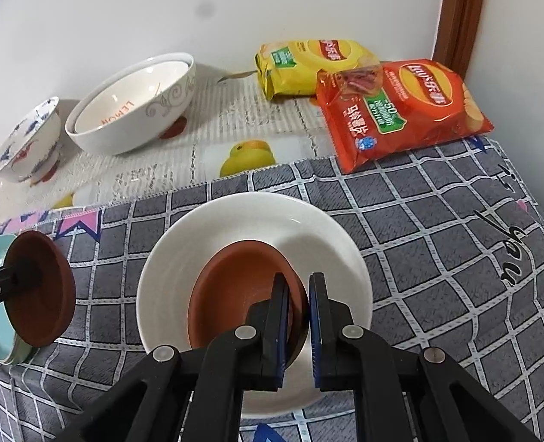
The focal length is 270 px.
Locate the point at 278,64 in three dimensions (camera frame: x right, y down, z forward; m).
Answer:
(0.004, -0.186, 0.277)

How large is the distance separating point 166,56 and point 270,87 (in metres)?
0.190

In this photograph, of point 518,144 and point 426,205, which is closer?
point 426,205

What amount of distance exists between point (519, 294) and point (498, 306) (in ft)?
0.096

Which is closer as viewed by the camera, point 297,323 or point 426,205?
point 297,323

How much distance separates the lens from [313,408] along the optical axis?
130 millimetres

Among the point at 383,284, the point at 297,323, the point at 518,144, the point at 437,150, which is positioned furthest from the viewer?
the point at 518,144

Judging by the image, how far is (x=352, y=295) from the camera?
0.408ft

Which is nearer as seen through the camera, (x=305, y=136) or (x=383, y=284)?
(x=383, y=284)

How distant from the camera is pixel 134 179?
0.842 ft

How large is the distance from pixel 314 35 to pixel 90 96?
0.368m

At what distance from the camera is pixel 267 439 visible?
12.4 cm

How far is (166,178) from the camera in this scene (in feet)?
0.830

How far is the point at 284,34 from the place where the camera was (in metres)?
0.345

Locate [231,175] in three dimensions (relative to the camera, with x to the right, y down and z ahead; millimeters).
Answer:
(-39, -43, 246)

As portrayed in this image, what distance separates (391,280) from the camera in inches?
6.73

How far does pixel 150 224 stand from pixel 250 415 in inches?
7.33

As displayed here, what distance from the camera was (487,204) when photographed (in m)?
0.188

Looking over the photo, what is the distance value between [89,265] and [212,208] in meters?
0.161

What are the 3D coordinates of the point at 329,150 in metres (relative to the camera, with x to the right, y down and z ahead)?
(0.056, -0.069, 0.248)

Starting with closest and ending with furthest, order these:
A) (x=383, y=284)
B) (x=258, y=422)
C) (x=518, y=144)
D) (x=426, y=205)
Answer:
(x=258, y=422)
(x=383, y=284)
(x=426, y=205)
(x=518, y=144)

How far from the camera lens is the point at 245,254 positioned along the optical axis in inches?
5.09

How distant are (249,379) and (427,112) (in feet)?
0.844
